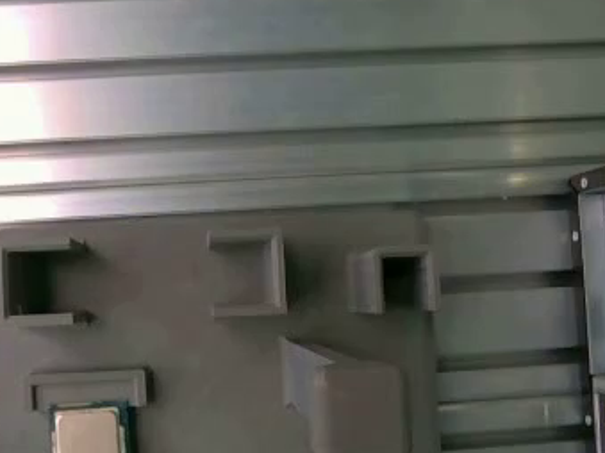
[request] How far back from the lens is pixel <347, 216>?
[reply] 36.1cm
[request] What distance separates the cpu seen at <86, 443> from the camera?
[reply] 31.8cm
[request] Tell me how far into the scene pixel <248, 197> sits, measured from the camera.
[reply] 36.0cm
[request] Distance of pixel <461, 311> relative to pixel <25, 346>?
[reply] 22.0cm
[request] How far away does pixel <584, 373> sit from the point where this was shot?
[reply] 37.8cm
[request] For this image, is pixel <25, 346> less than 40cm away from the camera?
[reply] Yes
